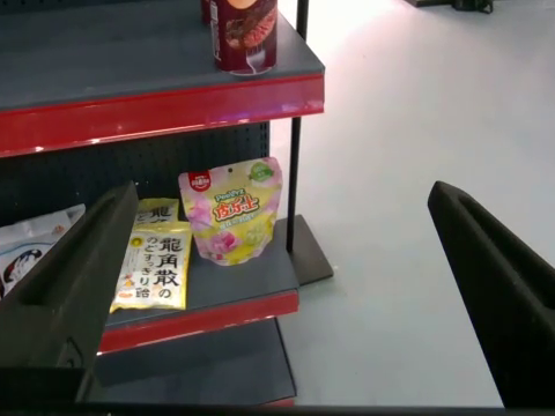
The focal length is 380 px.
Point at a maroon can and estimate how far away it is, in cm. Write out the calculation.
Position in the image: (244, 19)
Edges: (213, 37), (275, 37)
Apparent size = 275 − 213 = 62 px
True size ≈ 5.9 cm
Depth = focal length × true size / apparent size = 380 × 5.9 / 62 = 36.2 cm
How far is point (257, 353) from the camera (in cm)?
103.3
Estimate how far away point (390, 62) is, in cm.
230.8
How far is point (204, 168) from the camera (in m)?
0.825
